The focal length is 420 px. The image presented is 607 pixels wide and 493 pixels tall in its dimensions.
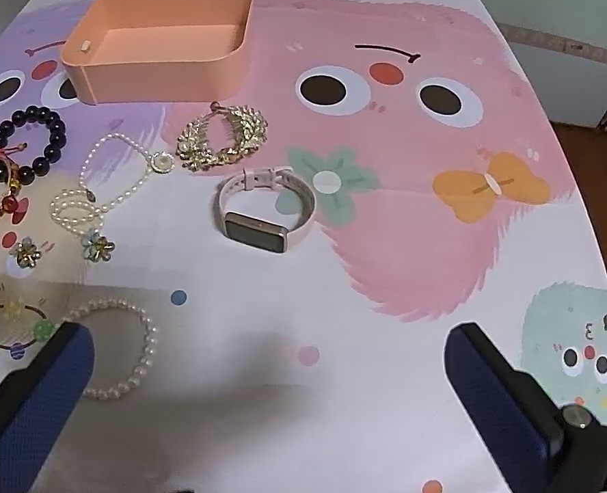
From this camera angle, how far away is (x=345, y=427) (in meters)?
0.230

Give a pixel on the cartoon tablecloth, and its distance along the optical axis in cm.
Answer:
(405,212), 30.1 cm

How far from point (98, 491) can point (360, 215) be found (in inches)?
10.02

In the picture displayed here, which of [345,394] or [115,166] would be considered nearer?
[345,394]

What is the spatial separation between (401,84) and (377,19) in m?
0.117

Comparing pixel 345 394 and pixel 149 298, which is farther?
pixel 149 298

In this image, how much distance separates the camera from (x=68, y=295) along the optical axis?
255 millimetres

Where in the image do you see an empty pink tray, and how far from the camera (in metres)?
[159, 75], 0.310 metres

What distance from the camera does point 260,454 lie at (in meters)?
0.220

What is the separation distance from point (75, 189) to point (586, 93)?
5.004 ft

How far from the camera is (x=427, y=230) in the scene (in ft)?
0.966

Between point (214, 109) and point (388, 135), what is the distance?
0.489ft

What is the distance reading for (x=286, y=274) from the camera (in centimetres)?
27.3

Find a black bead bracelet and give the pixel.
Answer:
[31, 141]

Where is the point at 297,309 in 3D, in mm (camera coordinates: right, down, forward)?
(-3, 40, 263)

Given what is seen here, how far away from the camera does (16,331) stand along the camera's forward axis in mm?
238

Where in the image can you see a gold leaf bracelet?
(224, 140)

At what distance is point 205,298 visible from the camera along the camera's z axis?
26.2 cm

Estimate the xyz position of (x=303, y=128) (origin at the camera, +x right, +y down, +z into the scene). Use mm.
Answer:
(1, -96, 334)

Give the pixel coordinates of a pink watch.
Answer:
[265, 208]

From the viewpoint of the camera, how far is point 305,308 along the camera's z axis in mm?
264

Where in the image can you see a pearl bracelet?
(125,355)

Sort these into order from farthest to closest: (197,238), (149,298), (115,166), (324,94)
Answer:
(324,94) > (115,166) > (197,238) > (149,298)
